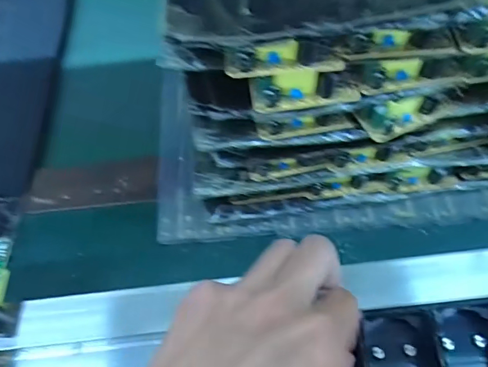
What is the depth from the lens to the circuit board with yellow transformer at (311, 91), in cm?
25.6
